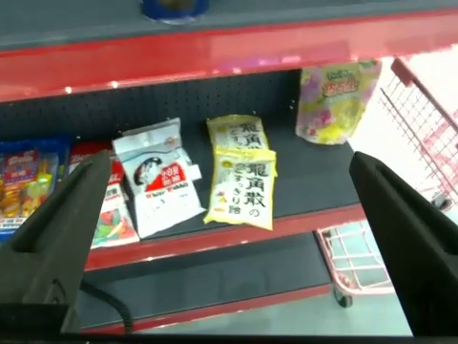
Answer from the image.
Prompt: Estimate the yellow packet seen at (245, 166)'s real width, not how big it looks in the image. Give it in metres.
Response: 0.122

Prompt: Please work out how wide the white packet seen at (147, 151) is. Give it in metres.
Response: 0.122

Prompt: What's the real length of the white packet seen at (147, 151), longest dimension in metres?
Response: 0.210

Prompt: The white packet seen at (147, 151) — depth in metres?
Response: 0.667

